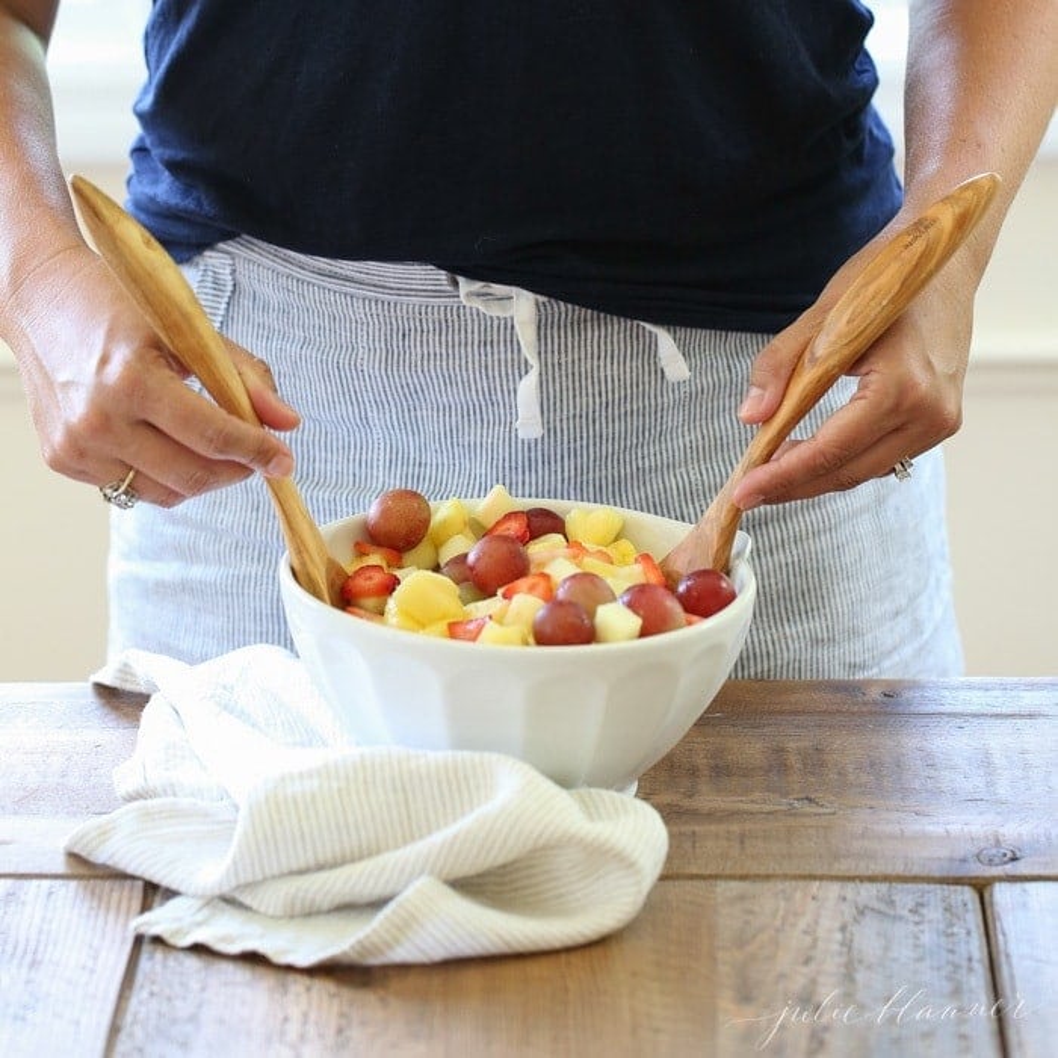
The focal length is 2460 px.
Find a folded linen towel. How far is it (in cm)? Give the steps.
Location: (352, 832)
Edge pixels: (117, 777), (647, 890)
Span in the image = √((647 - 117)² + (890 - 777)²) = 542 px
True span ≈ 27.6 cm
Distance = focal length · true span / span in the image = 2460 · 27.6 / 542 = 125.3 cm
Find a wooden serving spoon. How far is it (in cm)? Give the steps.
Location: (200, 360)
Edge pixels: (76, 176), (339, 602)
Span in the image = √((339 - 76)² + (602 - 176)²) = 501 px
True span ≈ 27.0 cm
Distance = focal length · true span / span in the image = 2460 · 27.0 / 501 = 132.6 cm
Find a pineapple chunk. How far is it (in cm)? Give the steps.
Location: (426, 600)
Edge pixels: (390, 597), (461, 603)
Span in the image = √((461 - 390)² + (603 - 597)²) = 71 px
True span ≈ 3.8 cm
Distance = focal length · true span / span in the image = 2460 · 3.8 / 71 = 131.7 cm
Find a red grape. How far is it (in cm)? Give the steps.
Location: (563, 624)
Edge pixels: (532, 624), (593, 624)
Span in the image = 593 - 532 = 61 px
True span ≈ 3.1 cm
Distance = focal length · true span / span in the image = 2460 · 3.1 / 61 = 125.0 cm
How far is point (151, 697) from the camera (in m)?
1.489
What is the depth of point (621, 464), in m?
1.688
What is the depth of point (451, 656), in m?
1.253
